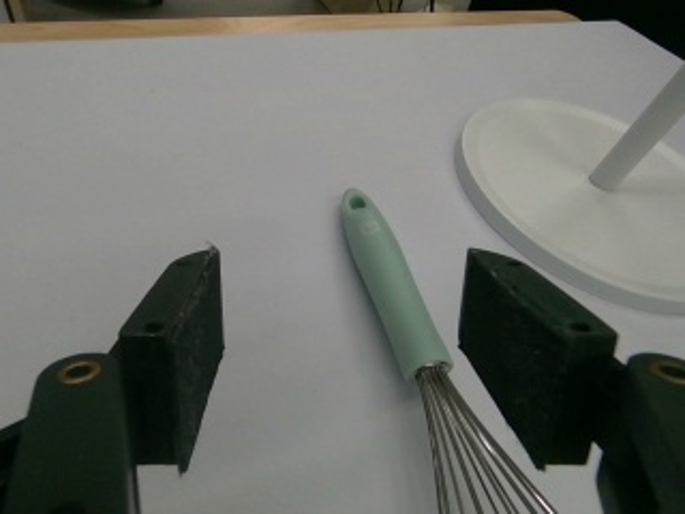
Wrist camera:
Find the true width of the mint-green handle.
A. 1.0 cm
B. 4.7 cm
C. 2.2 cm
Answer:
C
